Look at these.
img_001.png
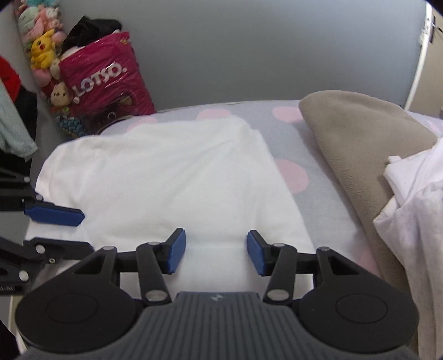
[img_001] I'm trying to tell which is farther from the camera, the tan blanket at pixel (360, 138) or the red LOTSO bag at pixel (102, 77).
The red LOTSO bag
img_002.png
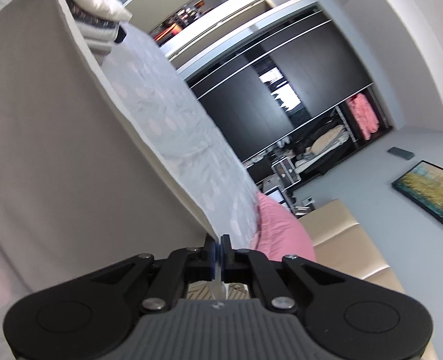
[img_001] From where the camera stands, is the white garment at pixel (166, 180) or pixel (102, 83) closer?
The white garment at pixel (166, 180)
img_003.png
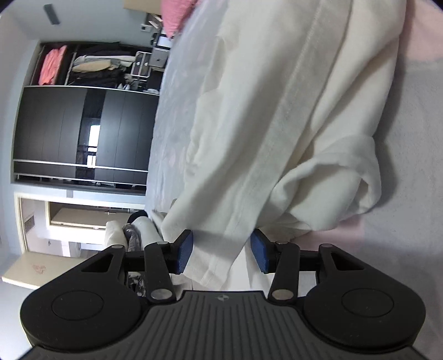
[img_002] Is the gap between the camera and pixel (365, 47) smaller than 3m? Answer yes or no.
Yes
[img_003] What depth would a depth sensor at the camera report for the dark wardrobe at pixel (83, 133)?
1.795m
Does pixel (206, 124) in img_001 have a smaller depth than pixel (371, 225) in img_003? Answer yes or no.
No
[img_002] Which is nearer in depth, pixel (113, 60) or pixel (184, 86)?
Pixel (113, 60)
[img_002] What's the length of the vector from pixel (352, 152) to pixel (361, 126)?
0.346m
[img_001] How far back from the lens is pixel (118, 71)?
0.783m
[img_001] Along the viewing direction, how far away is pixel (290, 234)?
0.145m
